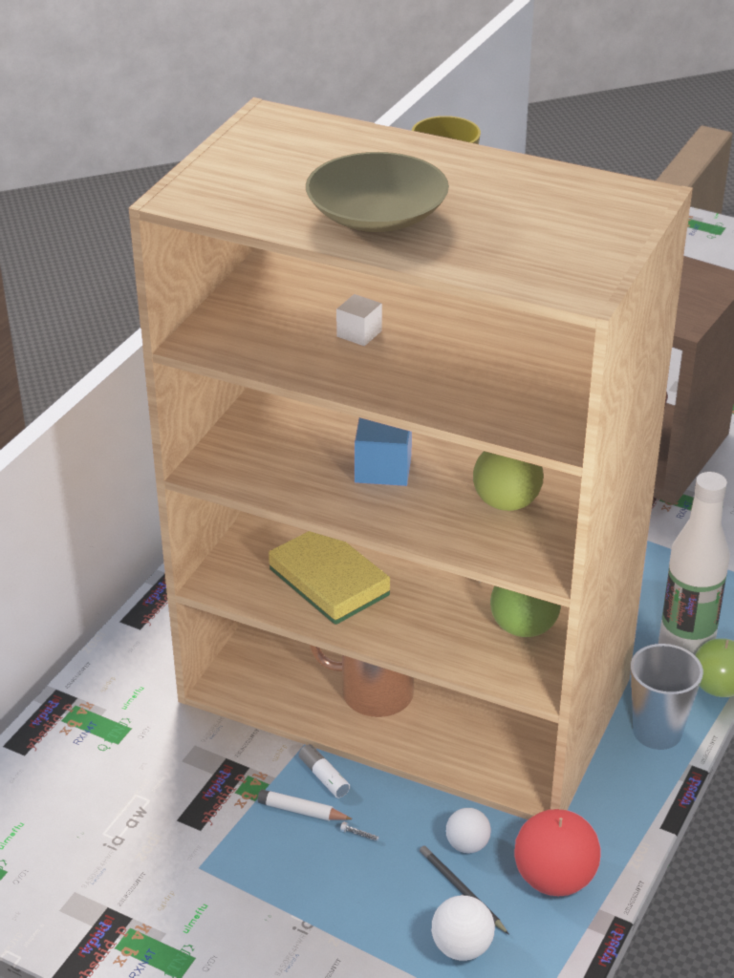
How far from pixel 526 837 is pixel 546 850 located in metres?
0.026

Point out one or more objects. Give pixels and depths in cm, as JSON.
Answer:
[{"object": "cup", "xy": [662, 693], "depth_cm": 171.6}, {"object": "bottle", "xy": [697, 570], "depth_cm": 178.9}]

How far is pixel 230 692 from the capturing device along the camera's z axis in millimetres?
1832

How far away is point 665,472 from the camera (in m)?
2.113

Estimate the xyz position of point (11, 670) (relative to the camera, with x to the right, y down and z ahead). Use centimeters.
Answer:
(-37.2, 19.1, 182.5)

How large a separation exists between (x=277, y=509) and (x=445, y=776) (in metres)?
0.338

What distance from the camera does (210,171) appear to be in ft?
4.979

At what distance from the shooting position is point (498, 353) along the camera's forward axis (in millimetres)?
1553

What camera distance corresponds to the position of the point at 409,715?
5.922 ft

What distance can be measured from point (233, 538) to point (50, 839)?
13.92 inches

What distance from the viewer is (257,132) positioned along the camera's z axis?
157.5cm

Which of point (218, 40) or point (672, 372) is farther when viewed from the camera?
point (218, 40)

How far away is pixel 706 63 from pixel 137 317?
5.661 ft

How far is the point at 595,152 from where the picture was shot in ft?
13.316

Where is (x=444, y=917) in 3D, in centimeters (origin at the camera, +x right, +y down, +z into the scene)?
(6.9, 38.2, 155.4)

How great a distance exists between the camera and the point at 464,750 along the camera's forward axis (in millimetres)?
1767

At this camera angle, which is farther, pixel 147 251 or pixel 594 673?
pixel 594 673

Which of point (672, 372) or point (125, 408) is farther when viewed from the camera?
point (672, 372)
